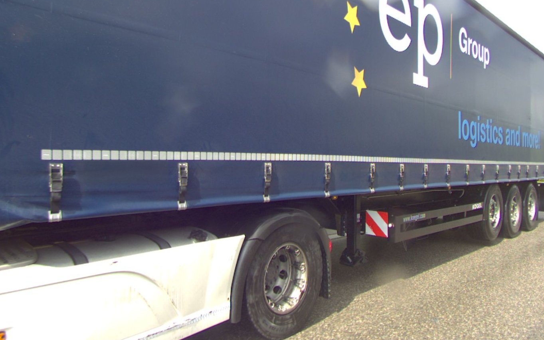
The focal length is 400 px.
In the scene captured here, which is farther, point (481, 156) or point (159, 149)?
point (481, 156)

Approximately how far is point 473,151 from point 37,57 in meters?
6.10

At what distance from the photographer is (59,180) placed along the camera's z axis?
202 cm

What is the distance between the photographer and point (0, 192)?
5.85 ft

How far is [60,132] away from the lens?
199cm

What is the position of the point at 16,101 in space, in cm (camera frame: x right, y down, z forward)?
(-128, -33, 185)

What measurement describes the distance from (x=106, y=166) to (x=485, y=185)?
23.1 ft

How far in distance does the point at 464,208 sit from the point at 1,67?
20.4ft

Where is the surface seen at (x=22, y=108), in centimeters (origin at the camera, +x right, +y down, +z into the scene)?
(-117, -28, 173)

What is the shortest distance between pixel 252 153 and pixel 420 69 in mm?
3206

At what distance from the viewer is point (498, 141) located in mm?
7373

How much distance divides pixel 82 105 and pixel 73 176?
0.38 meters

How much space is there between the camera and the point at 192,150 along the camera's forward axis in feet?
8.18

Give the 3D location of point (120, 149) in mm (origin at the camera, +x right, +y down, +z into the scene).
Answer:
(-851, -110, 2139)

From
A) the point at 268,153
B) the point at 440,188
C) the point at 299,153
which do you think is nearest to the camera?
the point at 268,153

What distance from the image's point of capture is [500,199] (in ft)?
25.5

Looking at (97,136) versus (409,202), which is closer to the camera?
(97,136)

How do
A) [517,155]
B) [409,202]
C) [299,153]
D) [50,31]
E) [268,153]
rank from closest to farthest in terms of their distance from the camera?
1. [50,31]
2. [268,153]
3. [299,153]
4. [409,202]
5. [517,155]

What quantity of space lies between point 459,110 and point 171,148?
489 cm

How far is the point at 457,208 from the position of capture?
611cm

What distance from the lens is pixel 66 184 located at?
79.1 inches

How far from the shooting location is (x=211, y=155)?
2.61 m

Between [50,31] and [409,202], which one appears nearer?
[50,31]
